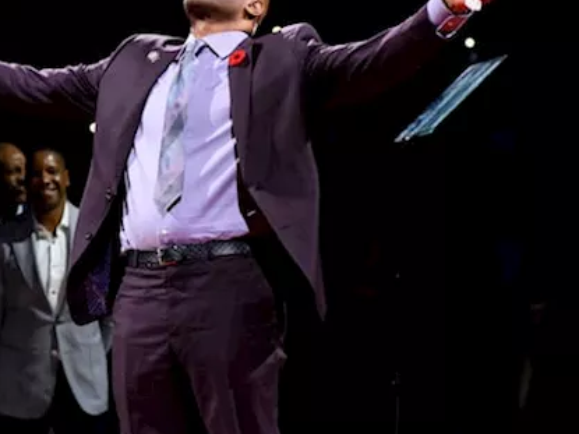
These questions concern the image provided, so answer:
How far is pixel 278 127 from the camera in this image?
8.69 meters

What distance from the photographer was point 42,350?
1446cm

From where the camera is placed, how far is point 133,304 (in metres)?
8.60

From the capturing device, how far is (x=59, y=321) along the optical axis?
14.5 metres

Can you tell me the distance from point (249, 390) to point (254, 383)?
29mm

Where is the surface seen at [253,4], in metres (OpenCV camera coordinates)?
(-0.08, -0.47, 9.08)

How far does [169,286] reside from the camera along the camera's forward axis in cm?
850

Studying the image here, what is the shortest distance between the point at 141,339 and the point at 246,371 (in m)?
0.25

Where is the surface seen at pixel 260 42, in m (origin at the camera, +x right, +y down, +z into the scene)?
(-0.06, -0.38, 8.88)

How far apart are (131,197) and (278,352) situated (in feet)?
1.62

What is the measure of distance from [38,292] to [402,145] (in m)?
1.42

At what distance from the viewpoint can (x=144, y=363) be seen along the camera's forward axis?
850 centimetres

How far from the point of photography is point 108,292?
8.90 meters

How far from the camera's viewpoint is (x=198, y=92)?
8.82m

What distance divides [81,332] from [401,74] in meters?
6.19

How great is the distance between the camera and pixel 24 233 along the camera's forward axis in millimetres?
14679

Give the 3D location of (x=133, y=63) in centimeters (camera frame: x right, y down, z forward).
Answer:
(-34, -34, 909)
